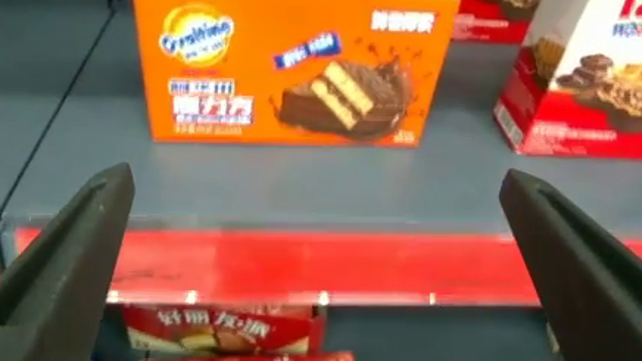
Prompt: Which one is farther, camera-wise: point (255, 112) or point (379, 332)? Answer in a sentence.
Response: Point (379, 332) lies farther out.

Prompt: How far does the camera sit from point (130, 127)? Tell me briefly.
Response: Roughly 32.7 centimetres from the viewpoint.

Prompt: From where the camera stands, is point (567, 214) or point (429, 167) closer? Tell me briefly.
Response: Point (567, 214), it seems.

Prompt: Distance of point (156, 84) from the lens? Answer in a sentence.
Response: I'd say 29.0 centimetres.

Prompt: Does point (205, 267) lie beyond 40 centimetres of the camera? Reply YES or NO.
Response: NO

